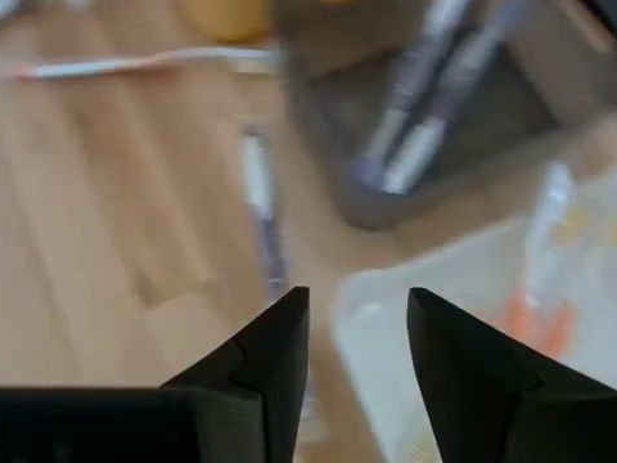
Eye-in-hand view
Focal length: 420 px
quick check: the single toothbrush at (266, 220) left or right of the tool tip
left

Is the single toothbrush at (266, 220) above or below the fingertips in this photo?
above

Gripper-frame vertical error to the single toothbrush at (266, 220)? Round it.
down 1 inch

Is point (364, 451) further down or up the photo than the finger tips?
down

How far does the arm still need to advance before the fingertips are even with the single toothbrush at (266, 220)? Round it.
approx. 6 inches

